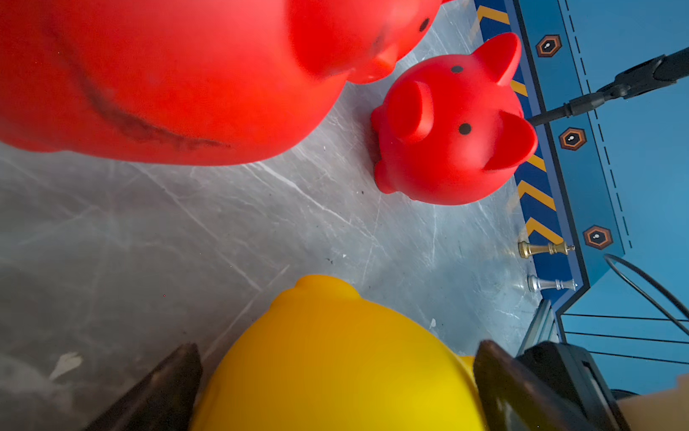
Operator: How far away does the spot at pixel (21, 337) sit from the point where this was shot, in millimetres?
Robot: Estimated at 85 millimetres.
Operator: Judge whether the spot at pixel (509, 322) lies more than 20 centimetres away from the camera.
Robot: Yes
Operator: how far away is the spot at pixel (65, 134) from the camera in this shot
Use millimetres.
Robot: Close to 60 millimetres.
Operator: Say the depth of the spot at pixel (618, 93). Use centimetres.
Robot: It's roughly 41.0 centimetres from the lens.
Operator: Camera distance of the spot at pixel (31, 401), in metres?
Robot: Around 0.086 metres.
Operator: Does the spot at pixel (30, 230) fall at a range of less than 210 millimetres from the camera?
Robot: Yes
